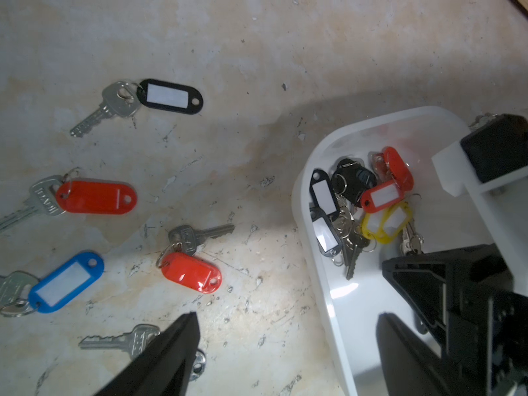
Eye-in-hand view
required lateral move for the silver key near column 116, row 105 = Left.
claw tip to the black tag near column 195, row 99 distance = 18 cm.
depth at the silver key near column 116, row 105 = 17 cm.
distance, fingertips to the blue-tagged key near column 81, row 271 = 17 cm.
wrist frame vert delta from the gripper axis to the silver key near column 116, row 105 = 7 cm up.
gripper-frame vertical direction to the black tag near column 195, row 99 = Up.
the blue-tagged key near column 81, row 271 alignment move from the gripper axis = 16 cm left, then 3 cm down.
